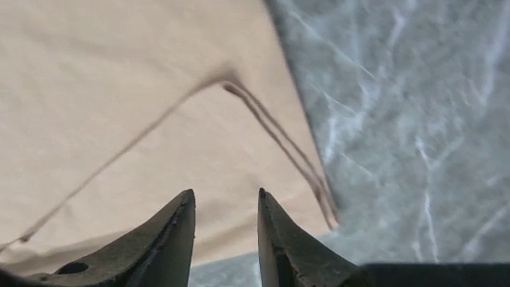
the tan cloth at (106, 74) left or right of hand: left
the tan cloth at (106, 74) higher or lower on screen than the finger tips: higher
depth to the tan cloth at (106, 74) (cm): 21
